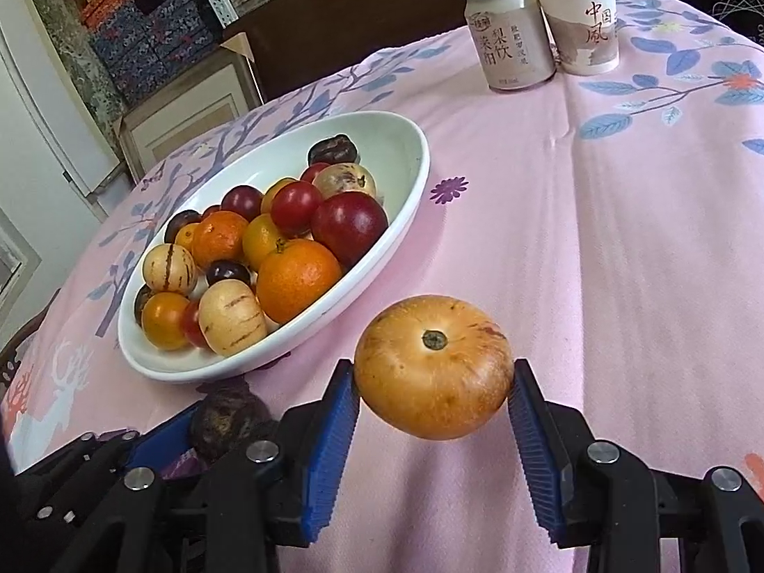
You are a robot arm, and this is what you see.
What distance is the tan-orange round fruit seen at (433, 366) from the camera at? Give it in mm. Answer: 109 mm
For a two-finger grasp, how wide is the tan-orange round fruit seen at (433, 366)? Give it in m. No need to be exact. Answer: 0.04 m
